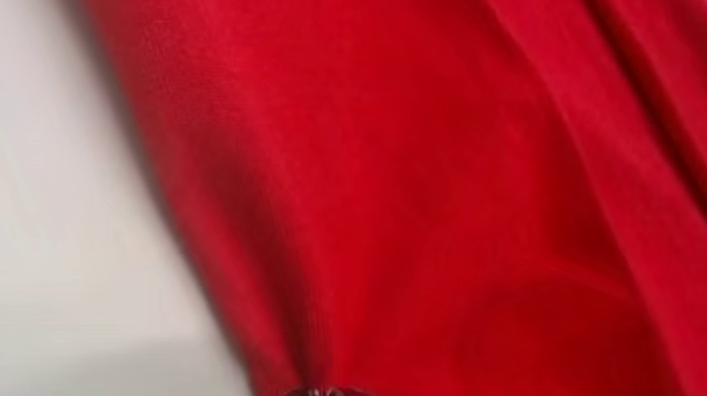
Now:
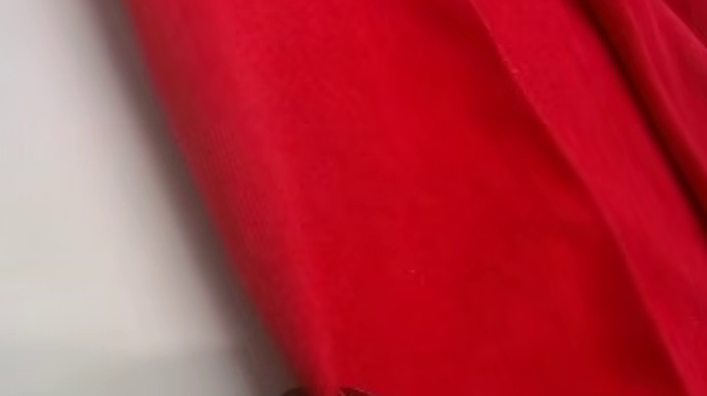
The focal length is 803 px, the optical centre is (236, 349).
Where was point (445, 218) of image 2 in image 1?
[385, 121]
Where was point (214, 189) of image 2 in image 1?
[149, 107]
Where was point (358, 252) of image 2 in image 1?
[298, 160]
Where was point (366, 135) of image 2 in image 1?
[301, 43]
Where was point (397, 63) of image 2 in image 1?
out of view
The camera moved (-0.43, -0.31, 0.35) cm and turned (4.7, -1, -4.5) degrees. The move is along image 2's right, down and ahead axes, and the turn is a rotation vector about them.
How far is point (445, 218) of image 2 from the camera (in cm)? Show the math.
In image 1: (385, 121)
Lens distortion: small
With the camera's turn undone = (385, 121) rotated by (-4.7, 1, 4.5) degrees = (411, 203)
Parallax in x = 411 − 445 = -34 px
Pixels from centre = 411 − 236 = 175 px
Depth = (focal length × move right − pixels from centre × move ahead) ÷ parallax = (803 × (-0.43) − 175 × 0.35) ÷ (-34) = (-345.29 − 61.25) ÷ (-34) = -406.54 ÷ (-34) = 12.0 cm
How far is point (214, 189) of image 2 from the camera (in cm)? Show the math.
In image 1: (149, 107)
Lens distortion: small
With the camera's turn undone = (149, 107) rotated by (-4.7, 1, 4.5) degrees = (181, 172)
Parallax in x = 181 − 214 = -33 px
Pixels from centre = 181 − 236 = -55 px
Depth = (focal length × move right − pixels from centre × move ahead) ÷ parallax = (803 × (-0.43) − (-55) × 0.35) ÷ (-33) = (-345.29 − (-19.25)) ÷ (-33) = -326.04 ÷ (-33) = 9.9 cm
